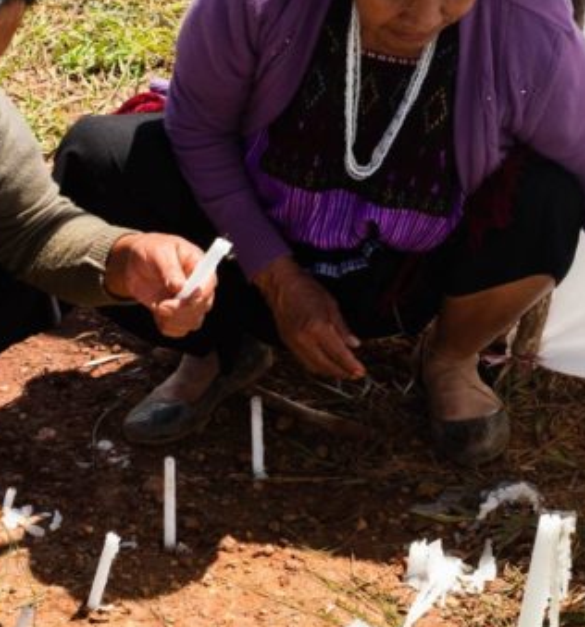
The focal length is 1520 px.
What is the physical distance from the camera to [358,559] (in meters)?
2.48

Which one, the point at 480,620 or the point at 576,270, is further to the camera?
the point at 576,270

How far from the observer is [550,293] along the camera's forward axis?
9.14ft

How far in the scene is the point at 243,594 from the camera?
2.40 meters

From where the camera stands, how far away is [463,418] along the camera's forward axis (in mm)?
2692

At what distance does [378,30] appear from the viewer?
225 centimetres

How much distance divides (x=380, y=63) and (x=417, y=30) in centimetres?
21

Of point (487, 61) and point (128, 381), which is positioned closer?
point (487, 61)

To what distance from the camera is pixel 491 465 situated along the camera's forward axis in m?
2.73

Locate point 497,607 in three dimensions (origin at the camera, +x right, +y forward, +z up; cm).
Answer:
(32, 238, -46)

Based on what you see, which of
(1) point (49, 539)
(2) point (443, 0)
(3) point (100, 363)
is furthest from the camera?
(3) point (100, 363)

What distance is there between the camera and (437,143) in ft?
7.94

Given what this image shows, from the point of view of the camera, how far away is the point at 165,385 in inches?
109

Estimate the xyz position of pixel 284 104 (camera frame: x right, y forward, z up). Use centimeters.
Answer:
(-1, 243, 33)

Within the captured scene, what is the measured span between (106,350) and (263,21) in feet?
2.97

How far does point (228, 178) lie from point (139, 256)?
0.36 m

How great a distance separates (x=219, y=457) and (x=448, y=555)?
471mm

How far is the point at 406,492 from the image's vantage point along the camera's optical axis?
265cm

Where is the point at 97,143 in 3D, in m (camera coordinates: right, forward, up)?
(-0.33, 2.59, 0.29)

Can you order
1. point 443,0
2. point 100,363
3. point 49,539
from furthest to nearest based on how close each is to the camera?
point 100,363 > point 49,539 > point 443,0

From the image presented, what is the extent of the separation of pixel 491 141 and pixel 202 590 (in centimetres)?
84

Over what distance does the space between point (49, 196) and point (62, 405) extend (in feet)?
2.08
